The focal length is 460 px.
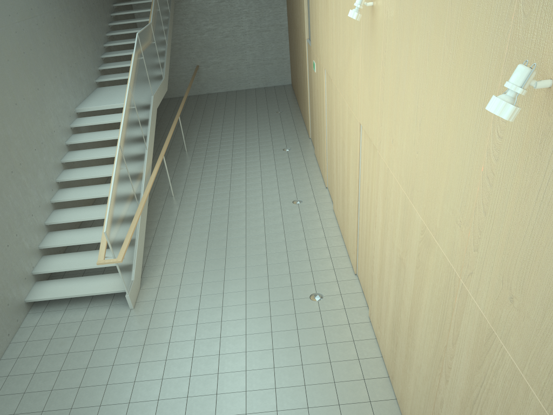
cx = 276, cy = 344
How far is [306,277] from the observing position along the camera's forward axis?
6591mm

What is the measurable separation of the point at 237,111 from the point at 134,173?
25.7 ft

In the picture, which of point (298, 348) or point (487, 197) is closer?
point (487, 197)

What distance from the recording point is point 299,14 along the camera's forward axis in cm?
1059

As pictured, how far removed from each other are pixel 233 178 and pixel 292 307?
481 cm

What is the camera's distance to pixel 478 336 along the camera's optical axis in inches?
101

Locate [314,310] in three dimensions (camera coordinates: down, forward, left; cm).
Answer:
(-44, 598, -50)

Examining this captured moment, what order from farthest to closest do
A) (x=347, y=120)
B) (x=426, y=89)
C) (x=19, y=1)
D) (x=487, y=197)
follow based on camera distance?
1. (x=19, y=1)
2. (x=347, y=120)
3. (x=426, y=89)
4. (x=487, y=197)

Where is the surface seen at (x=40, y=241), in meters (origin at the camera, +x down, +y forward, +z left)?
(-1.60, 7.10, 3.66)

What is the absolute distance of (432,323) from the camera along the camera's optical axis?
3335mm

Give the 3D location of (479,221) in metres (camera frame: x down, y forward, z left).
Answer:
(-0.65, 2.40, -1.06)

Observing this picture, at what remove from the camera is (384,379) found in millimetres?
4961

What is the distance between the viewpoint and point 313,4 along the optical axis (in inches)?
315

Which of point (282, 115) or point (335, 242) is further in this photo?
point (282, 115)

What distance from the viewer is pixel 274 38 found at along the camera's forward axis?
1473 cm

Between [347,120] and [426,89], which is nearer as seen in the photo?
[426,89]

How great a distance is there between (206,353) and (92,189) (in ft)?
13.7

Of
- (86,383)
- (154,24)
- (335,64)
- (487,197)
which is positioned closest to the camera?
(487,197)

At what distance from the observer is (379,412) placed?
462cm

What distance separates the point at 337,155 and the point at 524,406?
5.86 metres

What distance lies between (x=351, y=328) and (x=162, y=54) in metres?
8.48

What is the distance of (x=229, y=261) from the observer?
7.13m

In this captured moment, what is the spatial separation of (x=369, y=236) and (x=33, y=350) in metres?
4.45
